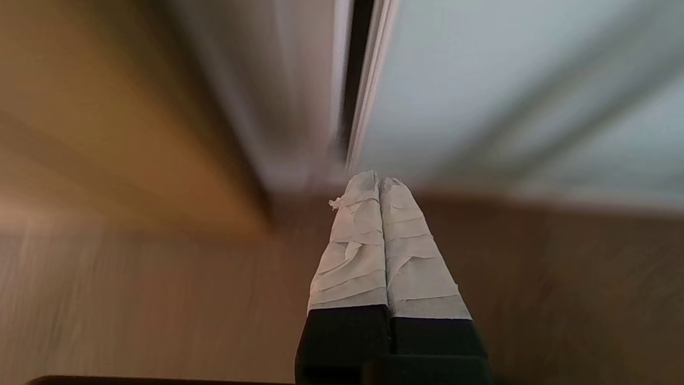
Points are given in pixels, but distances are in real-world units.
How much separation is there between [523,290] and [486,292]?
9.3 cm

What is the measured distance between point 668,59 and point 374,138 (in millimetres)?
391

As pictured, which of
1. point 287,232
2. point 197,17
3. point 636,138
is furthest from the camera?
point 287,232

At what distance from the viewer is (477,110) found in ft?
1.835

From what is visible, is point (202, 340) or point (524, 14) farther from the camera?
point (202, 340)

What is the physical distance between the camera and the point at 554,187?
84.8 cm

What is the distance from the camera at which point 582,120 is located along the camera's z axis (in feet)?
1.892

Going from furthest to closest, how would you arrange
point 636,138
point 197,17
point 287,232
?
point 287,232
point 636,138
point 197,17

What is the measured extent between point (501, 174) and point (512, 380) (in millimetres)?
463

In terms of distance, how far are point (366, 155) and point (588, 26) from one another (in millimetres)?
404

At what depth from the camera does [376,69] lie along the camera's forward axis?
46.2 cm

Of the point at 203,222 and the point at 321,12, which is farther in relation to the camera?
the point at 203,222

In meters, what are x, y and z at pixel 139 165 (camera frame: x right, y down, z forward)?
(-0.232, -0.031, 0.425)

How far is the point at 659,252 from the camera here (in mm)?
939

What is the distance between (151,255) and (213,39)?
24.16 inches

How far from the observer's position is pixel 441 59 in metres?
0.449

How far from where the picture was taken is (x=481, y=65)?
0.458 m

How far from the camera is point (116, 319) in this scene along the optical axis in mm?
783

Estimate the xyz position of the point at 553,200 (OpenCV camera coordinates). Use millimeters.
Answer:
(525, 20, 916)

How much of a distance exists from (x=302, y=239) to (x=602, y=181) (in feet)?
2.217

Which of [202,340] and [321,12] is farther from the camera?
[202,340]

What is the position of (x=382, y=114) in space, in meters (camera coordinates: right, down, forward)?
(0.063, -0.121, 0.574)

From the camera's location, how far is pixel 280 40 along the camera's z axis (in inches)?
15.22
